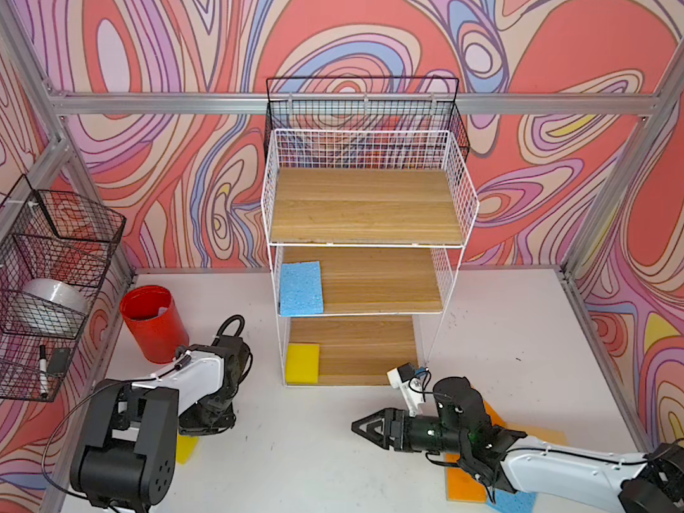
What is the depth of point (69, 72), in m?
0.886
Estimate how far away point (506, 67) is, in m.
0.911
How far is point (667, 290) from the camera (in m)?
0.924
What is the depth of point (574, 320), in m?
1.146
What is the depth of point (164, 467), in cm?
51.5
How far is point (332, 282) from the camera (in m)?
0.873
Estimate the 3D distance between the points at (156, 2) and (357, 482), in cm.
93.7
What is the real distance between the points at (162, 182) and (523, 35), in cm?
80.8
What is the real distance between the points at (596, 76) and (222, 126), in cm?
76.5
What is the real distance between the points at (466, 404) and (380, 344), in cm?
42.7
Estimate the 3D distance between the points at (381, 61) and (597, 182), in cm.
59.9
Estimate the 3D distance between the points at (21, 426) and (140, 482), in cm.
50.8
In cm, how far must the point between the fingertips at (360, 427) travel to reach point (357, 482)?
12.8
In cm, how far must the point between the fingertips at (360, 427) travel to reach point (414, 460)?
16.0
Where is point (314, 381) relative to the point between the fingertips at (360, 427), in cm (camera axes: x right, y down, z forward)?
-8.7, -5.8, 15.8
